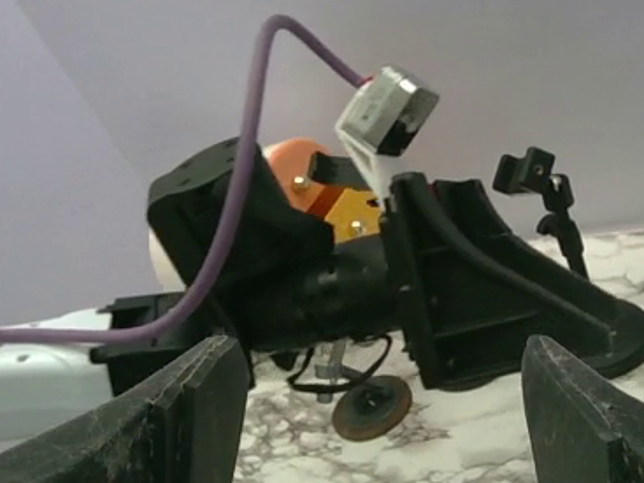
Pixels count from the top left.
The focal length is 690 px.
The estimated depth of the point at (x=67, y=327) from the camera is 39.9 cm.
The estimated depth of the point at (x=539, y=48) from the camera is 75.3 cm.
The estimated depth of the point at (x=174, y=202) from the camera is 36.0 cm.
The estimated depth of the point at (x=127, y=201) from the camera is 115.6 cm.
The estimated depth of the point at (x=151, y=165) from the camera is 115.3 cm.
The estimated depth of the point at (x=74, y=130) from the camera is 109.6 cm.
